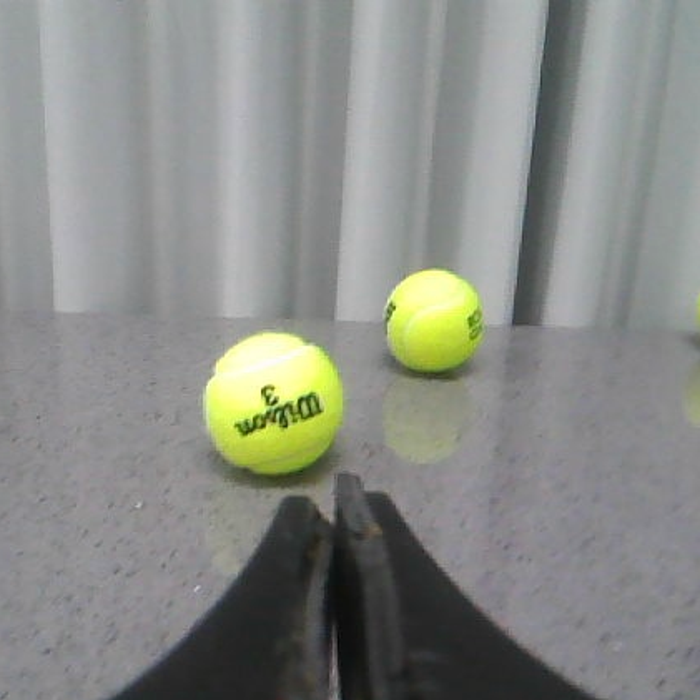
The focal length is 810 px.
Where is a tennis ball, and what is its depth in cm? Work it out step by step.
Pixel: (275, 391)
Endpoints: (203, 403), (343, 403)
Size in the image = 343 − 203 = 140 px
Real size ≈ 6.6 cm
Distance = focal length × real size ÷ size in the image = 810 × 6.6 ÷ 140 = 38.2 cm
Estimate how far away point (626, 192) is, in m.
0.669
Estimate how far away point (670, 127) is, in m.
0.664
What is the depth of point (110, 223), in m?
0.655
